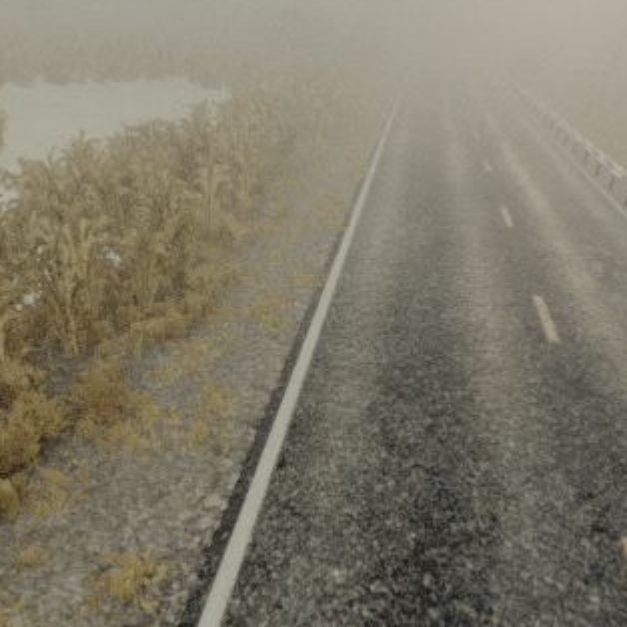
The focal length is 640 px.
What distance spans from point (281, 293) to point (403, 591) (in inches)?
235

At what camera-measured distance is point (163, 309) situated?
9.78 metres

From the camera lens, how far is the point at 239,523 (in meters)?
6.00

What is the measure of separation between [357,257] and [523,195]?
774 centimetres

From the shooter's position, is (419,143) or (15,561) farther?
(419,143)

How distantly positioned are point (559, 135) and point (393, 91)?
38.1ft

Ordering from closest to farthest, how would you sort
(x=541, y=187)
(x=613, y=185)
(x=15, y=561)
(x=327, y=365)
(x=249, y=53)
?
(x=15, y=561) < (x=327, y=365) < (x=541, y=187) < (x=613, y=185) < (x=249, y=53)

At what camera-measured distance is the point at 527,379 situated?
859 centimetres

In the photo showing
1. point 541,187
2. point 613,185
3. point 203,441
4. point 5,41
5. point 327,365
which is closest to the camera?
point 203,441

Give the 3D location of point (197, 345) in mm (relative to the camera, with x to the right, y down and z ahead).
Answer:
(-1615, 443, 9114)

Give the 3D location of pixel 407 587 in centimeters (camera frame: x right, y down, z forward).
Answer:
(80, 230, 538)

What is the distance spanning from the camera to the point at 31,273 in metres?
7.93

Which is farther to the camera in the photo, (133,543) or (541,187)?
(541,187)

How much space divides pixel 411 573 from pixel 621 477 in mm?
2896

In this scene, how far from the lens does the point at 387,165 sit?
19.8 metres

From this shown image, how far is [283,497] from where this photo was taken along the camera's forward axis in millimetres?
6321

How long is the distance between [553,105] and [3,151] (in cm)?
3310

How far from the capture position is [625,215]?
1746 centimetres

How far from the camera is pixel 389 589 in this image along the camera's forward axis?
5361mm

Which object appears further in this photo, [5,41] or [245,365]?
[5,41]

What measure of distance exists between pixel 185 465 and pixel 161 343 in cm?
265

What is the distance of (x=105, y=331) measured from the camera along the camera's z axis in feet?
29.6

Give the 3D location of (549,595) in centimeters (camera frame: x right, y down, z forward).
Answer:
(202, 239, 538)
